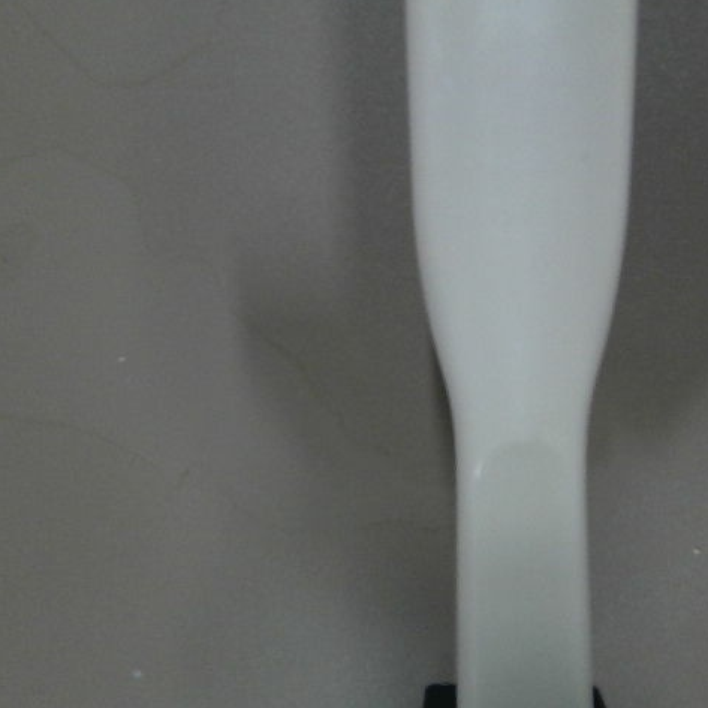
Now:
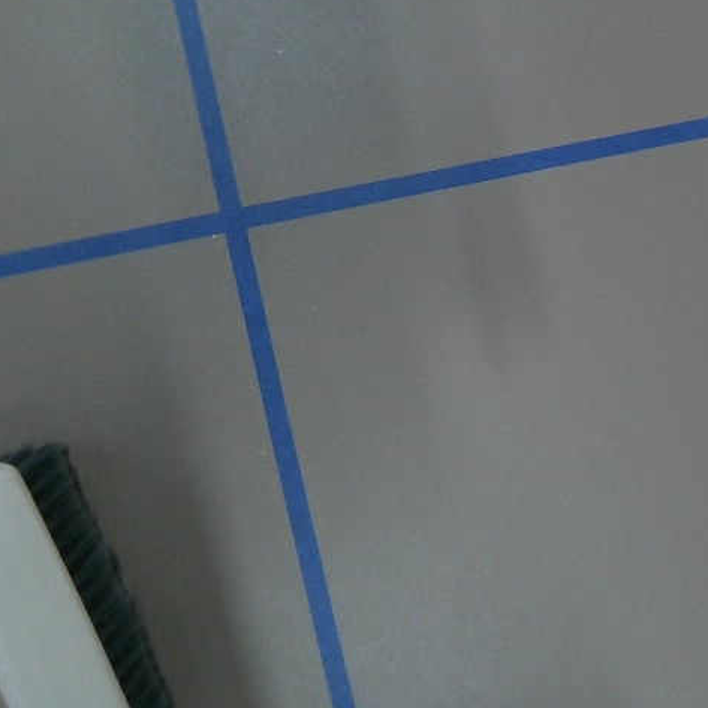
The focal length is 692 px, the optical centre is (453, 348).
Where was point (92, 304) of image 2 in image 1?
out of view
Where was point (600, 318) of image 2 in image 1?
out of view
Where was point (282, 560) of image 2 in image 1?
out of view
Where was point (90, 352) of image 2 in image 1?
out of view
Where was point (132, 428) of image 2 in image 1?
out of view
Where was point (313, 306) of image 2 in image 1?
out of view
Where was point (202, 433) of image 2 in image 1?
out of view
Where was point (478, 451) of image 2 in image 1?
out of view
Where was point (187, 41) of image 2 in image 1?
out of view
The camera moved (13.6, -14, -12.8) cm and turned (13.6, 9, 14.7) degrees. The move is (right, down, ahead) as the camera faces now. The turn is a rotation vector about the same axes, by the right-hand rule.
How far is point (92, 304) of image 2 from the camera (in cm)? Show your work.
Same point in image 1: out of view, so can't triangulate
Depth by eye ≈ 31.1 cm
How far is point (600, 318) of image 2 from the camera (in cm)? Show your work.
Same point in image 1: out of view, so can't triangulate
Depth by eye ≈ 34.2 cm
